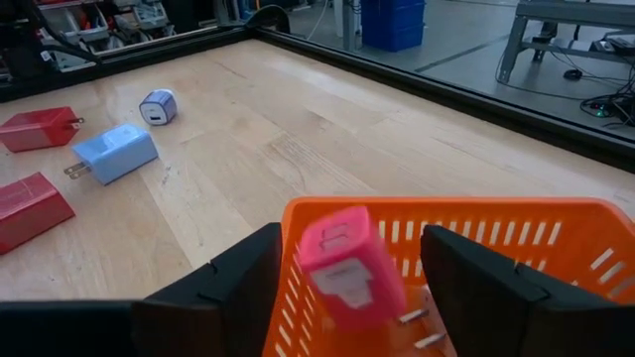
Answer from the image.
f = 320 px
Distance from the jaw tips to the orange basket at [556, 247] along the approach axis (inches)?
approx. 1.7 in
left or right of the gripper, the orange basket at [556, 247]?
right
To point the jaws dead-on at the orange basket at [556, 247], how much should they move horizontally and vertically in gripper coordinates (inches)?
4.3 in to the right, 1.3 in down
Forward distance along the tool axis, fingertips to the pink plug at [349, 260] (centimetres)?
approx. 0.6 cm
